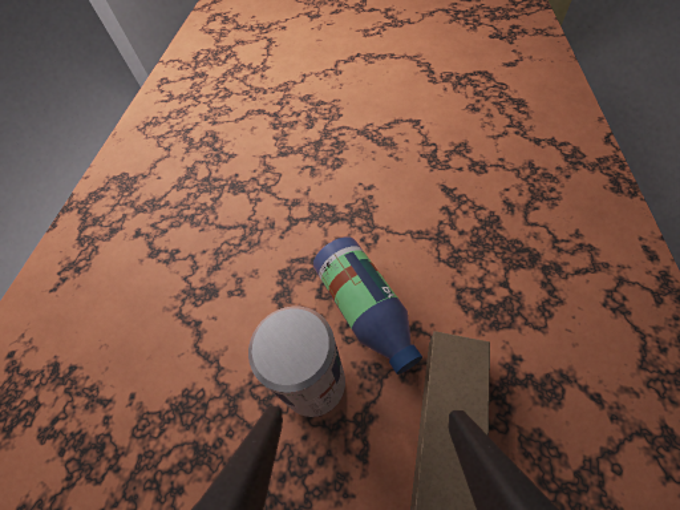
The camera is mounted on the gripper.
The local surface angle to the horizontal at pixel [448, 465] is 0 deg.
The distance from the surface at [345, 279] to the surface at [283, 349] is 12.2 centimeters.
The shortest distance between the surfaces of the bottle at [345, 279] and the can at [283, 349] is 2.6 centimeters.
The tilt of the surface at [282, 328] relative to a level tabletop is 0 deg.
